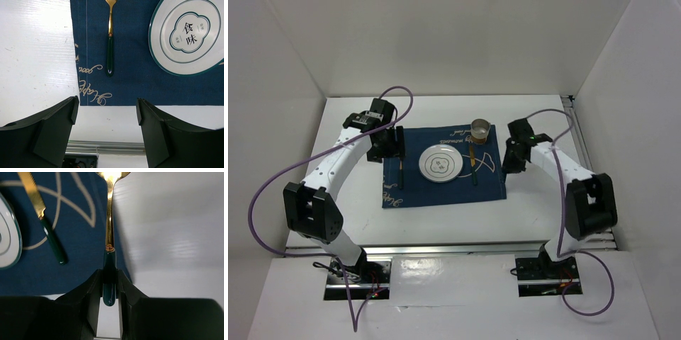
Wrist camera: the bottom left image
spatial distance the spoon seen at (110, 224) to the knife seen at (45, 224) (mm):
125
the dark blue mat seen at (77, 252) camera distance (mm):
227
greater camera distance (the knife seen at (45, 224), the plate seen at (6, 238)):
plate
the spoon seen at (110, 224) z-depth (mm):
142
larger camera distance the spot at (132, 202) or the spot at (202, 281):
spot at (202, 281)
